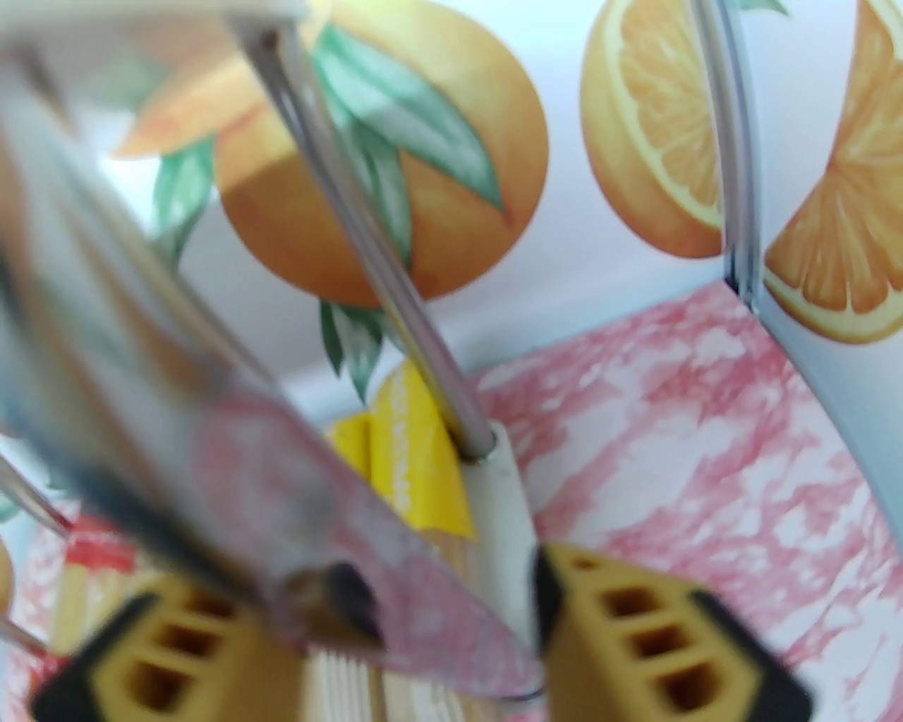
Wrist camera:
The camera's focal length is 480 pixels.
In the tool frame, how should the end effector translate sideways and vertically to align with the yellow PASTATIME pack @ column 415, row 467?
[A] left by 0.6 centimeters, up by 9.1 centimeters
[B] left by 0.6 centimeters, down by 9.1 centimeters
[B] left by 0.6 centimeters, down by 9.1 centimeters
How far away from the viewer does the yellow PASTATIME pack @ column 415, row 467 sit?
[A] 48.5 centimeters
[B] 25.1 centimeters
[B] 25.1 centimeters
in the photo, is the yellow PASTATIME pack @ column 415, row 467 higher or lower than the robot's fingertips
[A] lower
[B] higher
[B] higher
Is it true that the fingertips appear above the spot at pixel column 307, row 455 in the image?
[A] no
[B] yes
[A] no
